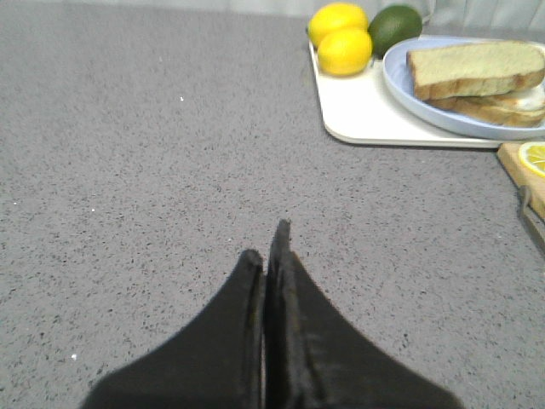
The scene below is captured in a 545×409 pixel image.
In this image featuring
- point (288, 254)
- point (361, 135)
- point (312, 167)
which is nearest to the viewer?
point (288, 254)

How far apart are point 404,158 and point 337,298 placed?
0.194m

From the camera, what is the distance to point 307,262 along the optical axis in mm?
328

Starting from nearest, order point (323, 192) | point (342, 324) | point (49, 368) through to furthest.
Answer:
point (342, 324) < point (49, 368) < point (323, 192)

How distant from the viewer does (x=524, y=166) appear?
0.411m

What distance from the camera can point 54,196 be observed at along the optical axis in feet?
1.200

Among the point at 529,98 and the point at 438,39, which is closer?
the point at 529,98

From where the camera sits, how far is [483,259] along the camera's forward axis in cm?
34.2

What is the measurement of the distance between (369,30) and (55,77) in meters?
0.416

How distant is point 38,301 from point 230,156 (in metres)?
0.208

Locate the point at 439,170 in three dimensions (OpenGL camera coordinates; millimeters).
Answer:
(169, 15, -425)

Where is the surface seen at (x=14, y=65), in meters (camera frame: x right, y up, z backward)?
(-0.327, 0.152, -0.532)

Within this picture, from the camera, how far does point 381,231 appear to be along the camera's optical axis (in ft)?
1.172

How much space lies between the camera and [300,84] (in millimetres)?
543

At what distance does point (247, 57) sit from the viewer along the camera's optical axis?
23.30 inches

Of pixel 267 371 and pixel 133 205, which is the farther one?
pixel 133 205

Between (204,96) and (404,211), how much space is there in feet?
0.893

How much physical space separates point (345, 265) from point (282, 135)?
17.8cm

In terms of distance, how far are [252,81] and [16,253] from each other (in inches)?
13.17

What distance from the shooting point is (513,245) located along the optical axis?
35.5 cm

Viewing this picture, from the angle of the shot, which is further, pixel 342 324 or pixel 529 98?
pixel 529 98

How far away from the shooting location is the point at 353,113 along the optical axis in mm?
494

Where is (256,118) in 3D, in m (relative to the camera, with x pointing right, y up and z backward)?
(-0.019, 0.076, -0.477)
